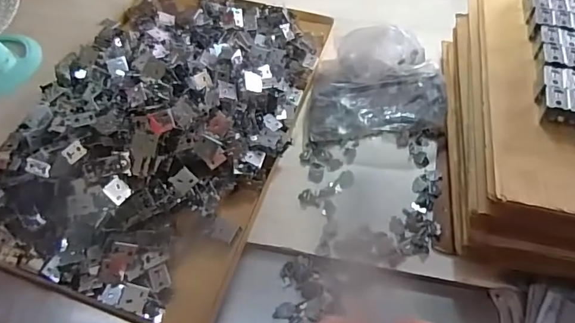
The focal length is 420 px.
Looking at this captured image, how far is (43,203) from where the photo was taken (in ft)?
1.979

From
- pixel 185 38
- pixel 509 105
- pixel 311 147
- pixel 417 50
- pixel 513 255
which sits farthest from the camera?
pixel 185 38

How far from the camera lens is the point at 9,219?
598mm

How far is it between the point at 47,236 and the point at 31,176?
0.291ft

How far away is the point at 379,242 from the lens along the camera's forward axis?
0.587 m

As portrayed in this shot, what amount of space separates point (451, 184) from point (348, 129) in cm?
18.0

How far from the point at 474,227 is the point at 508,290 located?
14.4cm

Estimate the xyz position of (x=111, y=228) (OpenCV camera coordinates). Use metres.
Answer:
(-0.237, 0.088, 0.586)

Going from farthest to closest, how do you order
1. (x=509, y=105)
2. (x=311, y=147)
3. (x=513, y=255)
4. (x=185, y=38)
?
1. (x=185, y=38)
2. (x=311, y=147)
3. (x=513, y=255)
4. (x=509, y=105)

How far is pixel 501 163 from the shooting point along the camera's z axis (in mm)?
451

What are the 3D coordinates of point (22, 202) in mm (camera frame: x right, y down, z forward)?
(-373, 56, 610)

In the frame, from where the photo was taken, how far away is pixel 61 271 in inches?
21.59

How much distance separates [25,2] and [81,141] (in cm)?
65.8

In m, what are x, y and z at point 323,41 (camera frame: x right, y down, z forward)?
(0.070, -0.235, 0.805)

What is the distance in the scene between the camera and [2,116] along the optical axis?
31.84 inches

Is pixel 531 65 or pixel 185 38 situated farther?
pixel 185 38

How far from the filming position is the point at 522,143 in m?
0.465

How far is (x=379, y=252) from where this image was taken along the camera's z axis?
58.9 centimetres

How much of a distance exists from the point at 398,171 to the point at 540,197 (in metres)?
0.253

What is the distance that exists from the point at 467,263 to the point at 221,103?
42.0 cm

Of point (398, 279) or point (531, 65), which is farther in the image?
point (398, 279)

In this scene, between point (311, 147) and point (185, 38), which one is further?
point (185, 38)

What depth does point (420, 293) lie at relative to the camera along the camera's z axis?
2.054 ft
